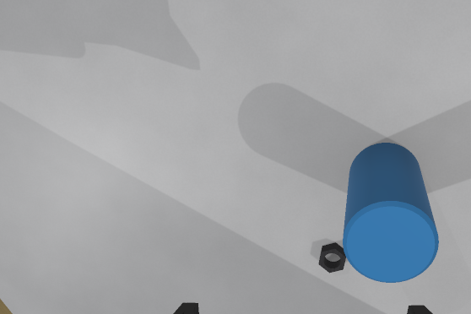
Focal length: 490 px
left-right and up-down from the gripper axis to the cylinder located at (x=388, y=215) ... 3.2 centimeters to the right / 0.1 centimeters up.
the nut located at (x=330, y=264) lateral side vs the fingertips ... Right.
the nut located at (x=330, y=264) depth along approach from fingertips ... 10.7 centimeters.
claw tip to pixel (x=170, y=56) distance ... 14.9 centimeters.
the cylinder located at (x=388, y=215) distance along gripper axis ... 4.5 centimeters.
